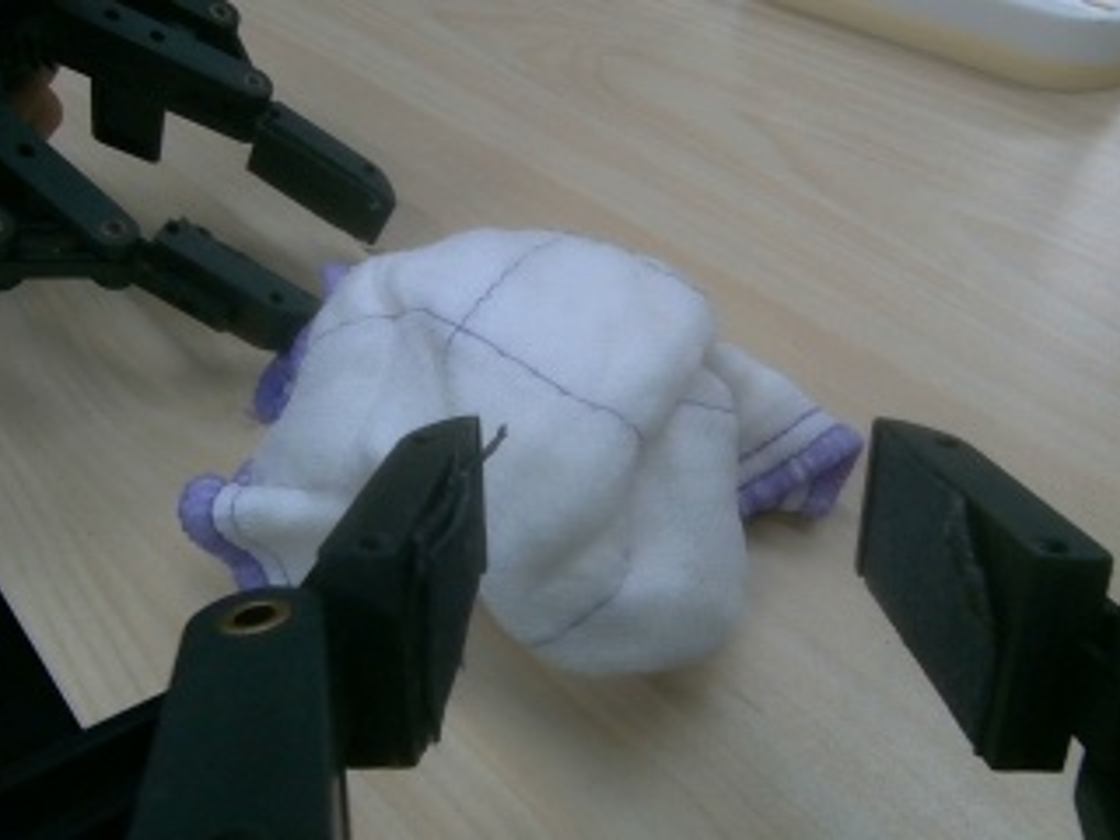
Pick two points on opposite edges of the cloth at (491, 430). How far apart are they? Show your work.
Actual span ≈ 14.2 cm
Edges: (264, 372), (823, 517)
Span in pixels = √((823 - 264)² + (517 - 372)²) = 577 px
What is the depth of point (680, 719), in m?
0.15
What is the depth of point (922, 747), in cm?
14.2
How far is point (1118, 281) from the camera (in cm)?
21.1
